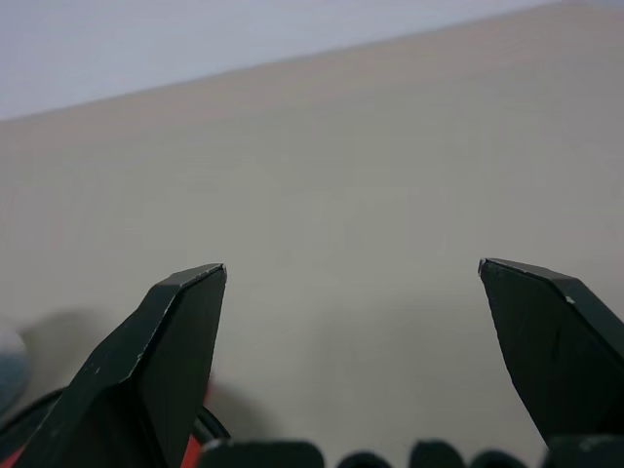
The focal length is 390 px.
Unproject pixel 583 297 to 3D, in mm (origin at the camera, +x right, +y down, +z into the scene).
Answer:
(51, 12, 70)

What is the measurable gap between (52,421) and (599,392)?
0.084 m

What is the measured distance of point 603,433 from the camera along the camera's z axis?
6.2cm

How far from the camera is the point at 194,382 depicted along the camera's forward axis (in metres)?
0.077

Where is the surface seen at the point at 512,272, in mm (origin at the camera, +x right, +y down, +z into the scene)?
(47, 9, 88)

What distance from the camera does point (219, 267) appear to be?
100 mm

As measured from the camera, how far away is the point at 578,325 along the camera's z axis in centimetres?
6.6

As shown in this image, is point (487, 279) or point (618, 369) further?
point (487, 279)

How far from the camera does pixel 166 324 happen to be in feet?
0.217

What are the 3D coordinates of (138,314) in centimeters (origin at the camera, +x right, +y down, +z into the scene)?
(-3.0, 1.4, 6.8)

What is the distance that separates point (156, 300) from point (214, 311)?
0.91 inches

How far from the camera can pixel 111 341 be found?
0.206 ft

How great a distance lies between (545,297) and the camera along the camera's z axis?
2.95 inches

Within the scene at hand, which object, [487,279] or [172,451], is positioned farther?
[487,279]

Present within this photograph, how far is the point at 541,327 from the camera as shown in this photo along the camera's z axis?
0.076 metres

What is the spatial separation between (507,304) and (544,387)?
2.0 cm

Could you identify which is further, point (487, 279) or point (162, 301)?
point (487, 279)

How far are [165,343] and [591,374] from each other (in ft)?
0.236

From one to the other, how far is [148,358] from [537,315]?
2.91 inches

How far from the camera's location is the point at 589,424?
6.4cm

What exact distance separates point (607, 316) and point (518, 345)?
21 mm
